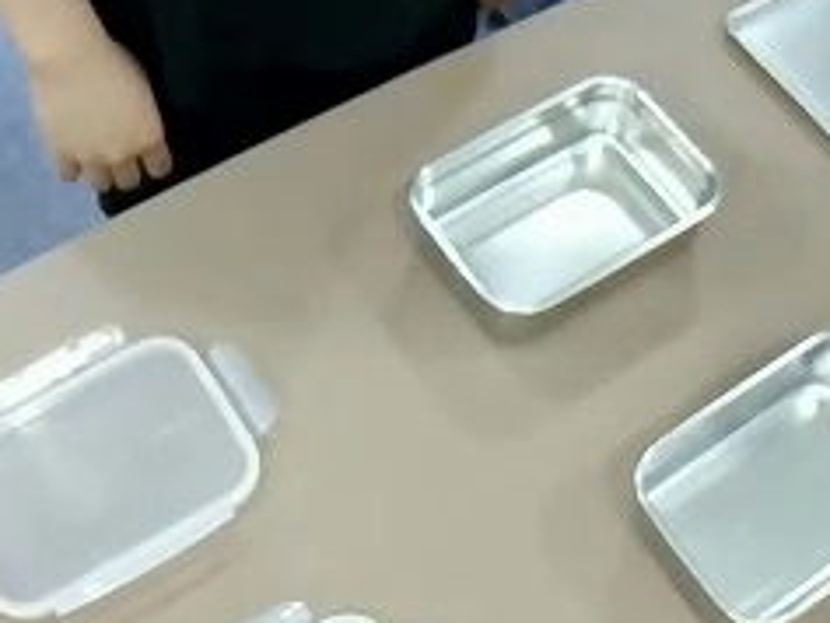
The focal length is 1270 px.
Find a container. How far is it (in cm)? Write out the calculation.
Pixel: (586, 183)
Edge pixels: (450, 264), (678, 127)
Size in the image = sqrt((678 - 450)^2 + (264 - 127)^2) = 266 px
Actual size: about 18.0 cm
Depth = focal length * actual size / size in the image = 1270 * 18.0 / 266 = 85.9 cm
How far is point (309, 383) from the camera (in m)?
0.797
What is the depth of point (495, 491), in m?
0.765
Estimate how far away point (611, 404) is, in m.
0.789
